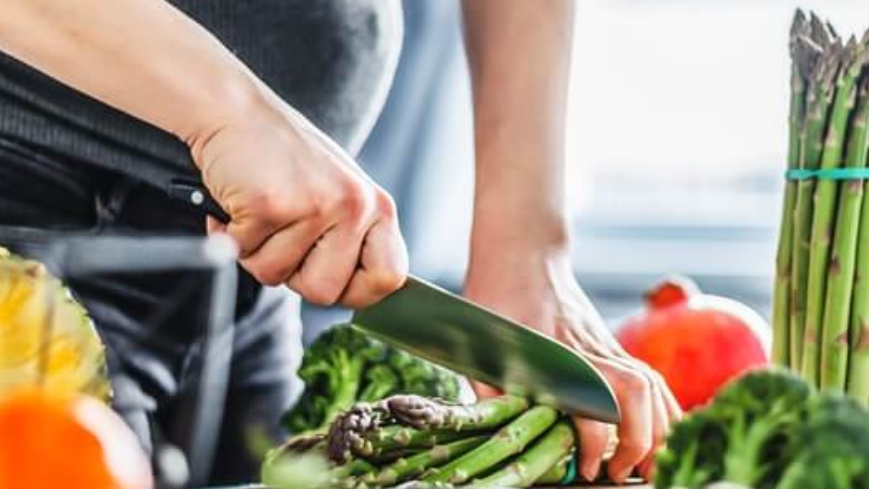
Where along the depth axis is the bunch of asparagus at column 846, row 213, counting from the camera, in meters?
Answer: 1.324 meters
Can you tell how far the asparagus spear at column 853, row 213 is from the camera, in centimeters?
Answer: 132.4 centimeters
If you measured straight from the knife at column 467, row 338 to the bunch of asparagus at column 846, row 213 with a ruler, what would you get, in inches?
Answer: 8.4 inches
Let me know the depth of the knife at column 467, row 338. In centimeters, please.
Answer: 125.9 centimeters
